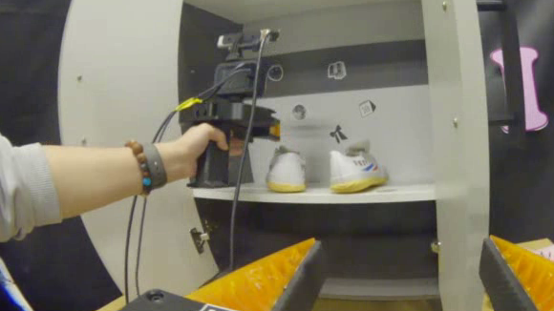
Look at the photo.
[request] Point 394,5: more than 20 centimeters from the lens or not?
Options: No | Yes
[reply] Yes
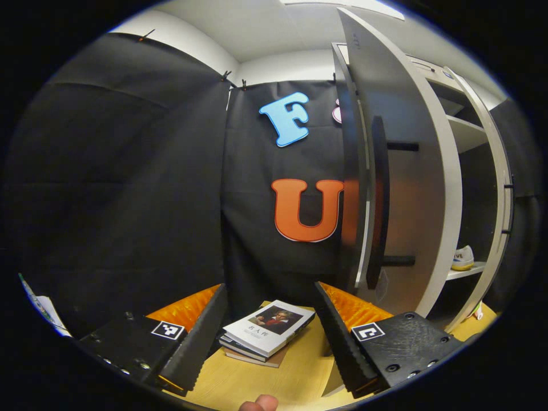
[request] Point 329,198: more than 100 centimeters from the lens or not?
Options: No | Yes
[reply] No
